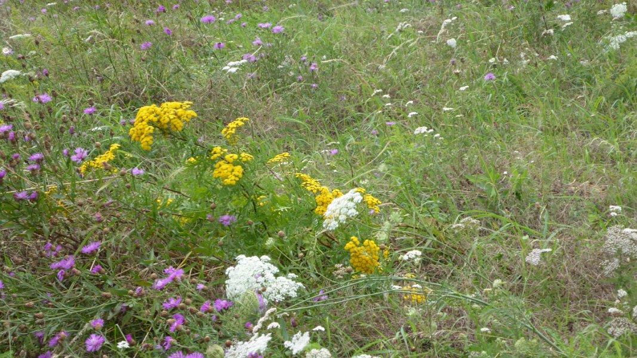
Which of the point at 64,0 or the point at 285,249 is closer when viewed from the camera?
the point at 285,249

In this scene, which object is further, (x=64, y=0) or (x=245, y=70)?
(x=64, y=0)

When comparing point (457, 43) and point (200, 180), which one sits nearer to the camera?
point (200, 180)

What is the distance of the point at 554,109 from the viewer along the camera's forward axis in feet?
11.9

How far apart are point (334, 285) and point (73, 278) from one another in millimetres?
959

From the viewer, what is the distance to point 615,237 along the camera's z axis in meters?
1.92

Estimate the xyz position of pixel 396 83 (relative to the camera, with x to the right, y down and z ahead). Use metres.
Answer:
(0.56, -0.69, 4.30)

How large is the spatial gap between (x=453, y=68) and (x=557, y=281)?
7.37 ft

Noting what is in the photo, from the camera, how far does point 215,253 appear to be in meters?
2.49

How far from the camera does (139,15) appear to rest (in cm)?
557

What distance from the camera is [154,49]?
4672 millimetres

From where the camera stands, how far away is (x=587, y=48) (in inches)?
161

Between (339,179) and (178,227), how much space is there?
1.12m

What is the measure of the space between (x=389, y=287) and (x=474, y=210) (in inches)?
38.1

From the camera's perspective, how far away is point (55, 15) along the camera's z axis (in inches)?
239

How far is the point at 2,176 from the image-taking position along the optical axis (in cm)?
220

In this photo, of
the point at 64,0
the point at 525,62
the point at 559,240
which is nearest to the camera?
the point at 559,240

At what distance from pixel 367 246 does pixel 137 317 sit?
2.97 feet

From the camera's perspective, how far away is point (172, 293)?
212 centimetres

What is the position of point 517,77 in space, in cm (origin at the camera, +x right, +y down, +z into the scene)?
(133, -68, 397)

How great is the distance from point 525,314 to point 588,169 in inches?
57.3

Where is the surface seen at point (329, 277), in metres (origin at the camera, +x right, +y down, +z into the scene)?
(0.05, 0.41, 2.46)

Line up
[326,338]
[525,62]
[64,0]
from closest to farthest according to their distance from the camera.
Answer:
[326,338] → [525,62] → [64,0]
